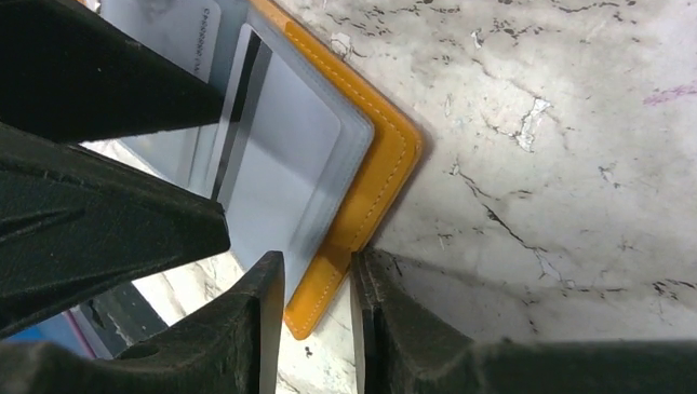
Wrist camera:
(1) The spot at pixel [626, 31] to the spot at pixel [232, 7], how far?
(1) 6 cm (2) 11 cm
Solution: 2
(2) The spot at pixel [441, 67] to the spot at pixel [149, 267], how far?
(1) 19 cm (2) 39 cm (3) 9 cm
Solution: 3
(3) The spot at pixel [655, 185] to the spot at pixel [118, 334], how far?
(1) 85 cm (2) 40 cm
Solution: 2
